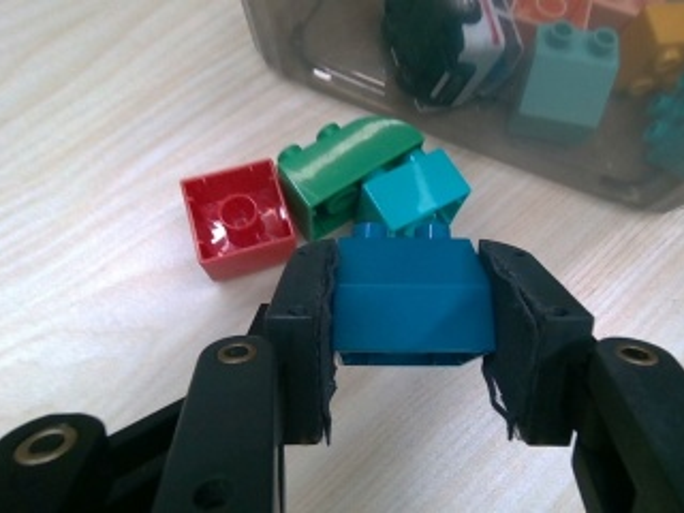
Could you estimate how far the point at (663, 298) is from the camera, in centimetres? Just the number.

17.2

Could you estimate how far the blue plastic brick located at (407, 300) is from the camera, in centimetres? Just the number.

9.5

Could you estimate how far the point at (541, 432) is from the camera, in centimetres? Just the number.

7.8

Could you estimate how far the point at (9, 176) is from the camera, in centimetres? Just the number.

18.3

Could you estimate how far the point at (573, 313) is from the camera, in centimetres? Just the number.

7.4

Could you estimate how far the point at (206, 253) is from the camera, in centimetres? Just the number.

15.3

